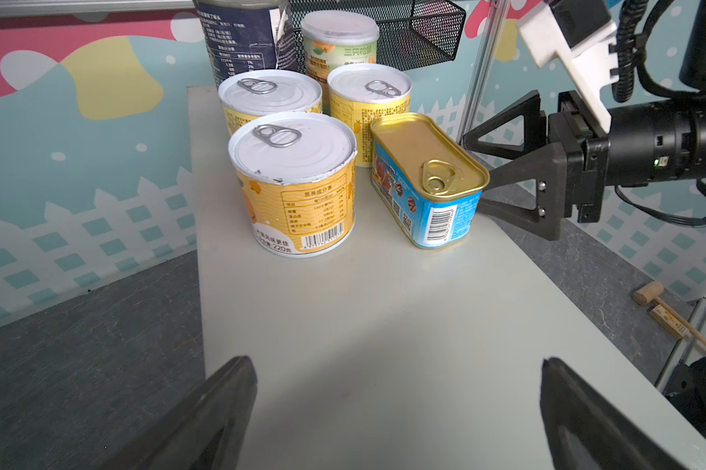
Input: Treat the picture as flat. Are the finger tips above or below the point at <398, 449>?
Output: Above
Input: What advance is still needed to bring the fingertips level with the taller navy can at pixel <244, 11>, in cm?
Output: Around 19.9cm
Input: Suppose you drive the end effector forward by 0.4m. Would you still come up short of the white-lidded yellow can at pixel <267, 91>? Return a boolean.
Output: False
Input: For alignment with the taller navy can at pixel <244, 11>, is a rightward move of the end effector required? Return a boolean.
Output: False
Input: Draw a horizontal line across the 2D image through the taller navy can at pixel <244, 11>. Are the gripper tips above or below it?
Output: Below
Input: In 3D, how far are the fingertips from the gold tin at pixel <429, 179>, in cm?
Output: Around 12.0cm
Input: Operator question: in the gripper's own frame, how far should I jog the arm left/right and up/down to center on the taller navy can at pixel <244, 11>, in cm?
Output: 11.2cm left / 11.5cm up
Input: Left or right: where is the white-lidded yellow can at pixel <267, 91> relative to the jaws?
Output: Left
